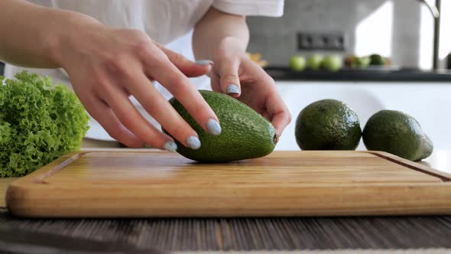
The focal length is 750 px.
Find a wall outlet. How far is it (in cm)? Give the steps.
Location: (321, 40)
Edges: (297, 40), (345, 41)
Size in the image = sqrt((345 - 297)^2 + (41 - 40)^2) = 48 px
Real size ≈ 22.0 cm
Depth = focal length * real size / size in the image = 750 * 22.0 / 48 = 343.8 cm
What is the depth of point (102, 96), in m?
1.023
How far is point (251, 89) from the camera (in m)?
1.381
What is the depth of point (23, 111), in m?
1.197
